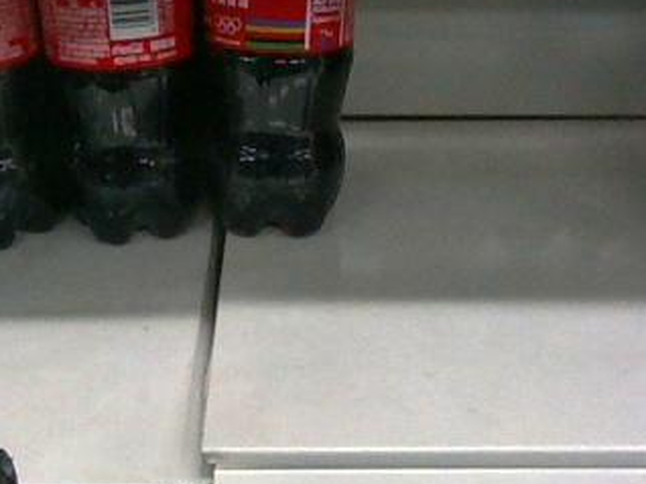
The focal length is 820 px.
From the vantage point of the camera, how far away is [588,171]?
0.541 m

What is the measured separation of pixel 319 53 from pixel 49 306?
18.2 centimetres

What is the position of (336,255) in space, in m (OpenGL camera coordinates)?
(0.006, -0.008, -0.432)

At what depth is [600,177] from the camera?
53.3cm

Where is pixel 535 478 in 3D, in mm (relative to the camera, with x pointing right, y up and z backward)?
(78, -88, -300)

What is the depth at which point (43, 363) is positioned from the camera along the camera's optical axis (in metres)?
0.354

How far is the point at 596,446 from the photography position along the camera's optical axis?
0.305 meters

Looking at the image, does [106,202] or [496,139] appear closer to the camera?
[106,202]

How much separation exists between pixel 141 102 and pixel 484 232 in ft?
0.659

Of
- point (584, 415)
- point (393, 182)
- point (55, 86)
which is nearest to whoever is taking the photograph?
point (584, 415)

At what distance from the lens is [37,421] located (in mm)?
320

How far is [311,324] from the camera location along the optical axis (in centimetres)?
37.2

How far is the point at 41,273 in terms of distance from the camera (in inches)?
16.51

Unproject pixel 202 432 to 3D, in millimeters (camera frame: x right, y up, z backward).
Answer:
(-49, -76, -319)

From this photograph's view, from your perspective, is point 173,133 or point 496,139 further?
point 496,139

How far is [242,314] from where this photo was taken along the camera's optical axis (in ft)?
1.242

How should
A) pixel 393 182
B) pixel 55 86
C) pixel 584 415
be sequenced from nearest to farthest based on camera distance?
pixel 584 415 → pixel 55 86 → pixel 393 182

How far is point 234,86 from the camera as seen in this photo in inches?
16.11

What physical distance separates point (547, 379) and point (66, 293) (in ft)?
0.767

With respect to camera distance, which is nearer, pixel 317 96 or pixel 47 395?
pixel 47 395

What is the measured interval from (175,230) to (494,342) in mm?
190

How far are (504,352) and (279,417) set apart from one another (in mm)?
108

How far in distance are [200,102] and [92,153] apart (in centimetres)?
6.3
